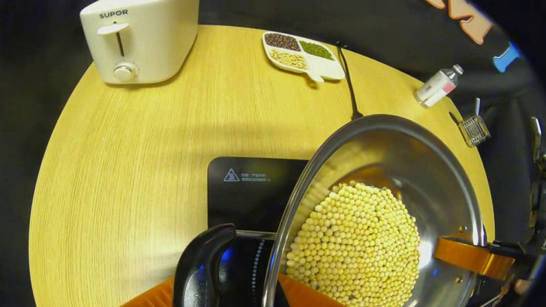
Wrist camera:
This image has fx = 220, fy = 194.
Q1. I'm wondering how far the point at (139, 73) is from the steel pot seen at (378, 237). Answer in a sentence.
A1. That's roughly 0.328 m.

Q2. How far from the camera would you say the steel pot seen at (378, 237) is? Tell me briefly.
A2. Estimated at 0.175 m.

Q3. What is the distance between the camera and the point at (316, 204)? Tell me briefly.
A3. About 0.174 m from the camera.

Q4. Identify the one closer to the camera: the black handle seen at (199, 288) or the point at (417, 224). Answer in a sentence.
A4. The black handle seen at (199, 288) is nearer.

